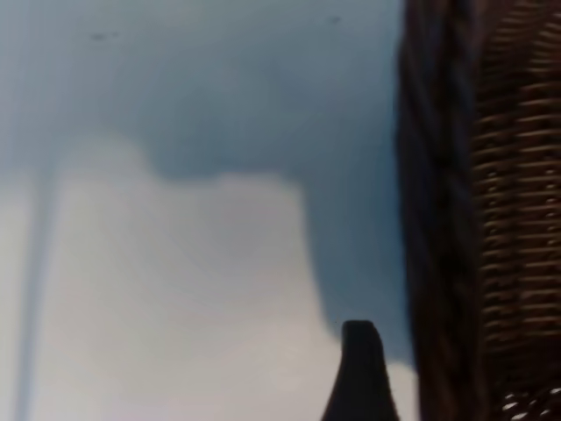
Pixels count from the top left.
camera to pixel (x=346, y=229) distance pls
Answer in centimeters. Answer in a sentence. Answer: Seen from the camera, pixel (x=346, y=229) lies at a depth of 18.3 centimeters.
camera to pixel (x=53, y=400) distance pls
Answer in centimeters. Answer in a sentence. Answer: Seen from the camera, pixel (x=53, y=400) lies at a depth of 18.5 centimeters.
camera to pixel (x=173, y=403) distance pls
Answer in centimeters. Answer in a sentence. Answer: Seen from the camera, pixel (x=173, y=403) lies at a depth of 19.0 centimeters.
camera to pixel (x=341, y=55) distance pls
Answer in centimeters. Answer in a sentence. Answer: Seen from the camera, pixel (x=341, y=55) lies at a depth of 16.7 centimeters.
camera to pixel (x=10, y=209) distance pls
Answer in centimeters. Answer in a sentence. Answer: Seen from the camera, pixel (x=10, y=209) lies at a depth of 16.9 centimeters.
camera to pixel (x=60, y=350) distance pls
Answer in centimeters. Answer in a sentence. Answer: Seen from the camera, pixel (x=60, y=350) lies at a depth of 18.1 centimeters.
